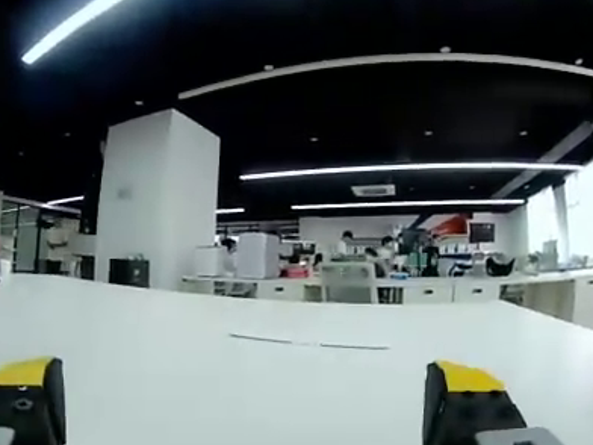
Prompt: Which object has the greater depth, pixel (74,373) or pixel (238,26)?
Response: Pixel (238,26).

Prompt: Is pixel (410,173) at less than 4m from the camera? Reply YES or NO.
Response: NO.

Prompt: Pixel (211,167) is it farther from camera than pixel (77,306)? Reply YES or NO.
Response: YES.

